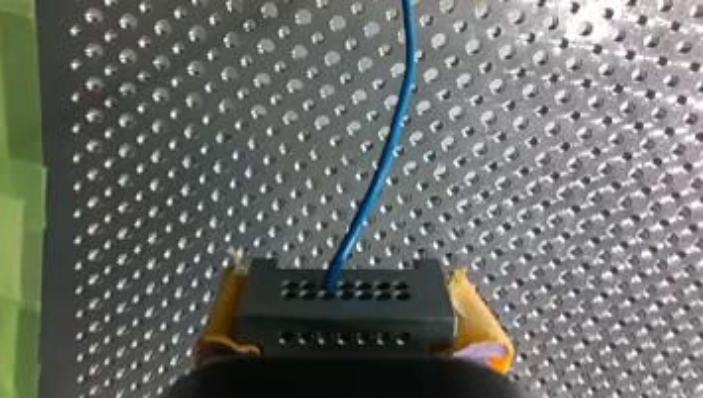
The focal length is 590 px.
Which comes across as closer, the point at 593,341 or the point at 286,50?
the point at 286,50

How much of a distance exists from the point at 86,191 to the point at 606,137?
1.093 feet

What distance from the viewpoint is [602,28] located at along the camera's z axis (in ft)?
1.143

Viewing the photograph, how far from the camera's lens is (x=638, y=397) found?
455mm

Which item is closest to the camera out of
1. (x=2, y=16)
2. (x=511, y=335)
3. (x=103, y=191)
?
(x=2, y=16)

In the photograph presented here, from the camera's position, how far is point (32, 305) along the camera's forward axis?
423mm

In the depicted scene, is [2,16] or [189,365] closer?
[2,16]

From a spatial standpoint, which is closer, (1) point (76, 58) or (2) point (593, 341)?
(1) point (76, 58)

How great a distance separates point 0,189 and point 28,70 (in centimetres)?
8.5

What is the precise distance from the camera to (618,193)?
38.9 centimetres

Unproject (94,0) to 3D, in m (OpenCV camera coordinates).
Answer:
(-0.147, -0.113, 0.341)

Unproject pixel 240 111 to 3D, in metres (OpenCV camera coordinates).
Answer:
(-0.068, -0.054, 0.367)

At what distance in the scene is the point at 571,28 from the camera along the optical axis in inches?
13.71

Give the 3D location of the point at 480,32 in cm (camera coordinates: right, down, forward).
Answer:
(7.4, -9.6, 34.9)

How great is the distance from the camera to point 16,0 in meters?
0.341

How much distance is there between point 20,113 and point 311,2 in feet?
0.635

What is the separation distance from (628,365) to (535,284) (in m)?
0.102

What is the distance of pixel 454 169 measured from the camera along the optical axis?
15.04 inches

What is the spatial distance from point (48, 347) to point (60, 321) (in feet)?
0.087

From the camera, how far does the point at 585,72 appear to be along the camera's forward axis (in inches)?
14.10

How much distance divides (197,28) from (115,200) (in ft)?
0.418

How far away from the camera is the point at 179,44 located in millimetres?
353

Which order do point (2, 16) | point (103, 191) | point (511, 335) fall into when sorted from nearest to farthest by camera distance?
point (2, 16) → point (103, 191) → point (511, 335)
